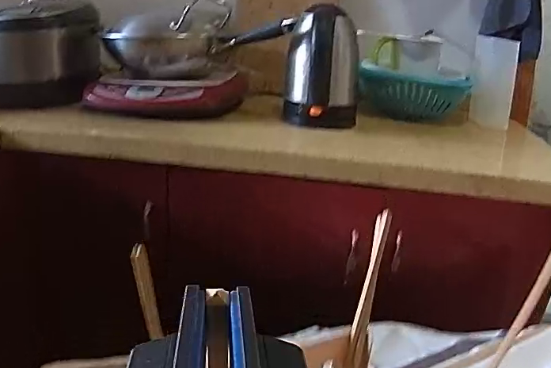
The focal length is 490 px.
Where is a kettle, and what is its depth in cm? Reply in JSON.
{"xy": [321, 76], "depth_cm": 85.9}
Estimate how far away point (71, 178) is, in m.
0.872
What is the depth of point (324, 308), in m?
0.832
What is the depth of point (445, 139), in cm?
86.9
